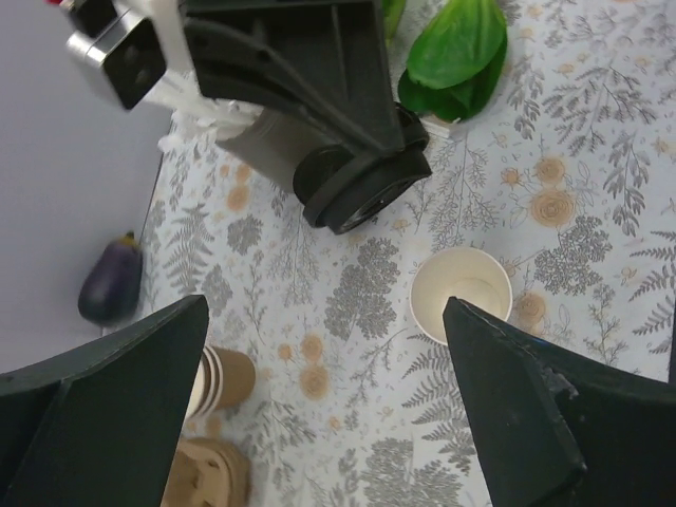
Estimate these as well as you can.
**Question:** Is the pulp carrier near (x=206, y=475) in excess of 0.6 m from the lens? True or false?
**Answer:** false

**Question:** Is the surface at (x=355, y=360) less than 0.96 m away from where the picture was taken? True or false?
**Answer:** true

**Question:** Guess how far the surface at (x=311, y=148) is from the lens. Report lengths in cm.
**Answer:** 49.3

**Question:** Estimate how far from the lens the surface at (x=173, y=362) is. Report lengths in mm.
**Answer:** 118

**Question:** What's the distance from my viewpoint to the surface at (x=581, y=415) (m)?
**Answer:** 0.070

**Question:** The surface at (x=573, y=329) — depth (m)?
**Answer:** 0.394

